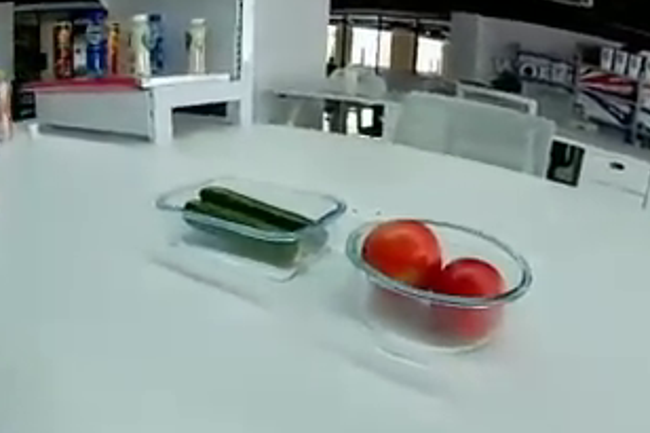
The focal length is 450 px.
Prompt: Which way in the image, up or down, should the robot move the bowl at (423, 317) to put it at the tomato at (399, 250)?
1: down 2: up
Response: 2: up

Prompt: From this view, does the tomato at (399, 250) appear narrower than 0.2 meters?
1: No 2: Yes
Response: 2: Yes

